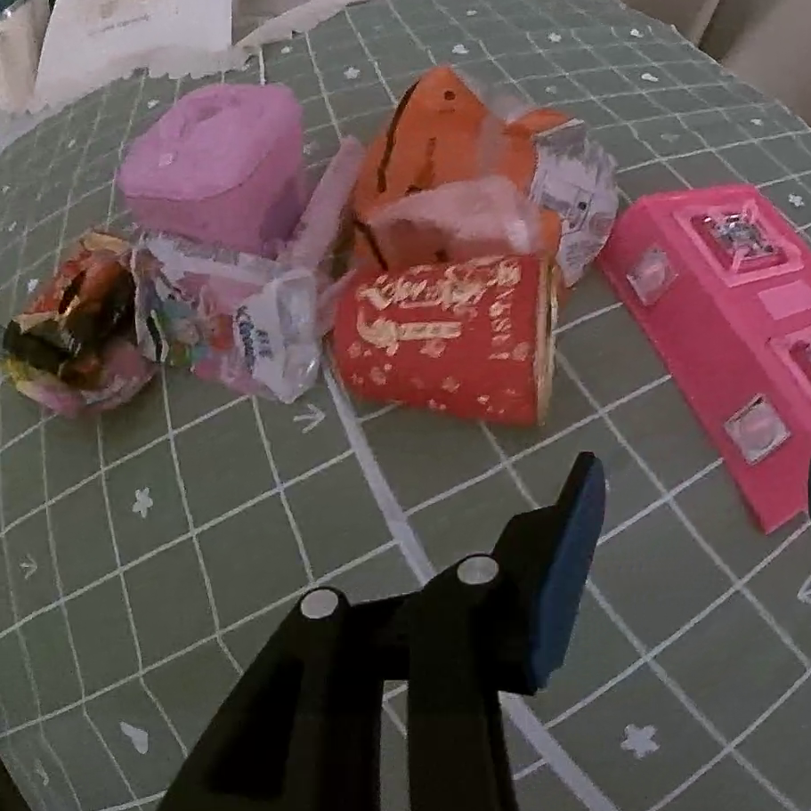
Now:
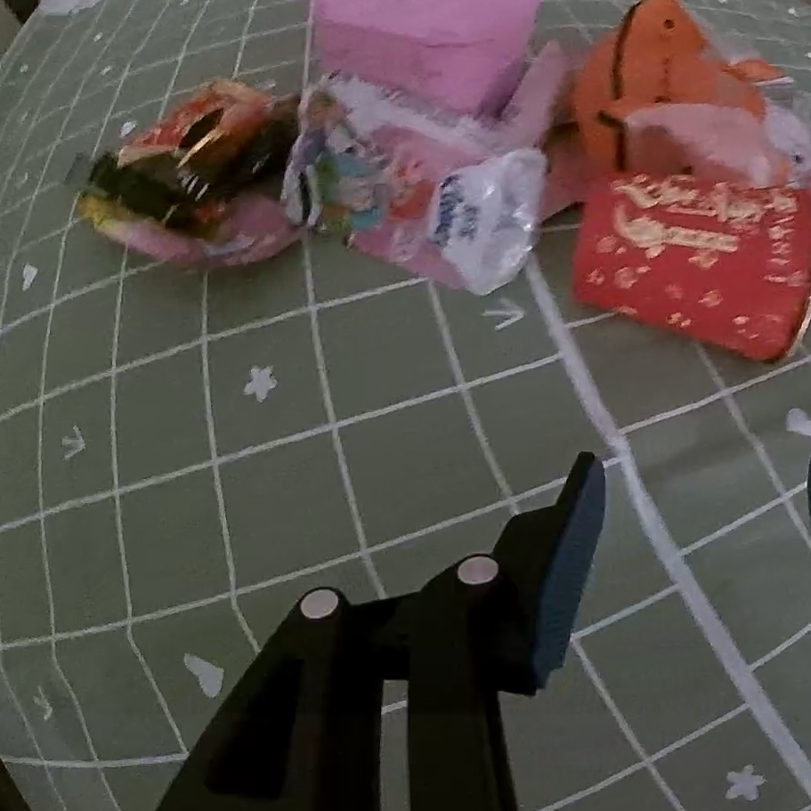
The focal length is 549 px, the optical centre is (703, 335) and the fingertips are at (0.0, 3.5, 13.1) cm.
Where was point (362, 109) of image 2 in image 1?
[170, 262]
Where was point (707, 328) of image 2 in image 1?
[460, 410]
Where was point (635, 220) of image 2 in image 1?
[374, 322]
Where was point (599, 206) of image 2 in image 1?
[347, 314]
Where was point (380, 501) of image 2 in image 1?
[228, 591]
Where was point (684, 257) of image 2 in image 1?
[416, 350]
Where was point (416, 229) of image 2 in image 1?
[233, 354]
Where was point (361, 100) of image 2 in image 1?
[167, 253]
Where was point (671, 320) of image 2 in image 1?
[431, 406]
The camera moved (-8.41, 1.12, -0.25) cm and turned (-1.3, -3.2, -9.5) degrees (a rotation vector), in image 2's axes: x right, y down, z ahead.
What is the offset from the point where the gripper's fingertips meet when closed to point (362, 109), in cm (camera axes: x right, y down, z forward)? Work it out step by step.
In image 1: (170, 262)
Lens distortion: too large to triangulate
Depth ≈ 15.7 cm
Right of the camera ≈ -12.3 cm
Down from the camera ≈ -8.1 cm
From the fingertips = (right, down, depth) - fingertips = (-12.3, -8.1, 15.7) - (0.0, 3.5, 13.1) = (-12.3, -11.6, 2.6) cm
Between the fingers? no
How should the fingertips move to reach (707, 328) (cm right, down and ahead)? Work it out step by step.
In image 1: (460, 410)
Lens distortion: too large to triangulate
Depth ≈ 19.9 cm
Right of the camera = (x - centre x) × depth / focal length = (707 - 703) × 19.9 / 549 = 0.1 cm
Down from the camera = (y - centre y) × depth / focal length = (328 - 335) × 19.9 / 549 = -0.3 cm
From the fingertips = (right, down, depth) - fingertips = (0.1, -0.3, 19.9) - (0.0, 3.5, 13.1) = (0.1, -3.8, 6.8) cm
Between the fingers? no
